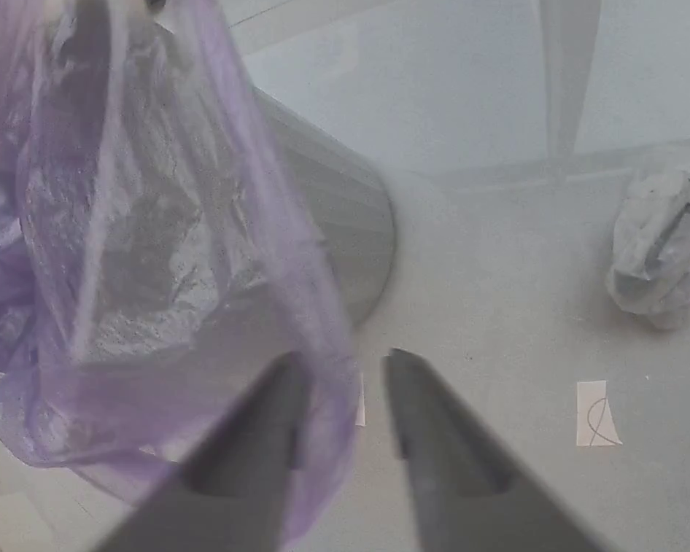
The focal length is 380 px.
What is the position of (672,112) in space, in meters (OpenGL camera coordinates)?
(0.221, 0.093, -0.185)

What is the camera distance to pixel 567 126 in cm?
22.4

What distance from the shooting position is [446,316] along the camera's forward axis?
278 mm

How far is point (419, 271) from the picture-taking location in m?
0.286

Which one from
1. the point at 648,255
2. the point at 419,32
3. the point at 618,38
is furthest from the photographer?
the point at 419,32

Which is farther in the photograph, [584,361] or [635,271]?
[584,361]

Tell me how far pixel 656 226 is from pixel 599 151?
4.09 inches

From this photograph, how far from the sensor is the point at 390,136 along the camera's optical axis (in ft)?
0.954

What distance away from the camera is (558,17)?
214 millimetres

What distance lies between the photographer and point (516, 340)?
0.254m

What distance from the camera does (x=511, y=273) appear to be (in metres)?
0.253

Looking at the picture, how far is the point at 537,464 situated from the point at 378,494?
0.423 ft

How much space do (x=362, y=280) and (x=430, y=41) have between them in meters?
0.204

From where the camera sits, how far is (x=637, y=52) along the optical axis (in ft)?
0.621

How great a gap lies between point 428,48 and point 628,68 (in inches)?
6.27

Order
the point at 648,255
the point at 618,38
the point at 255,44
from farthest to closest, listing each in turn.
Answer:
the point at 255,44 → the point at 618,38 → the point at 648,255

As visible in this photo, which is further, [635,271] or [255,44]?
[255,44]

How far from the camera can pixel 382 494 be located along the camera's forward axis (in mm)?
307

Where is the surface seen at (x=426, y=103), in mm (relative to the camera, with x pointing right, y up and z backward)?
(66, 135, -274)

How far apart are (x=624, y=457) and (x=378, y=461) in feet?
0.595

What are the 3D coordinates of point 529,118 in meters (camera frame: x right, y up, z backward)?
(0.135, 0.106, -0.236)

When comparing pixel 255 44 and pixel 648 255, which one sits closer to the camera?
pixel 648 255
